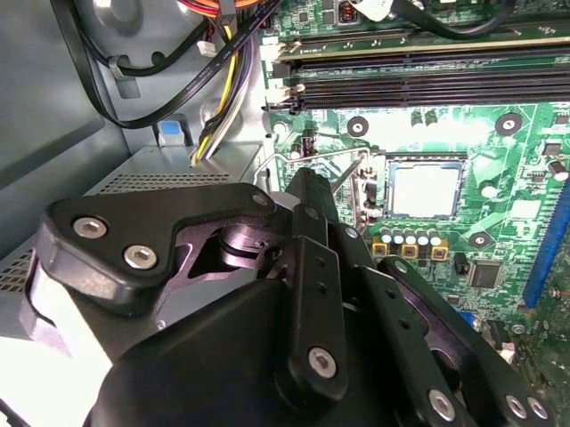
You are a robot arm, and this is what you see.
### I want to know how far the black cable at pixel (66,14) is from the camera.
13.3 cm

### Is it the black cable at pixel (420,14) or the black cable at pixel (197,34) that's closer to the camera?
the black cable at pixel (420,14)

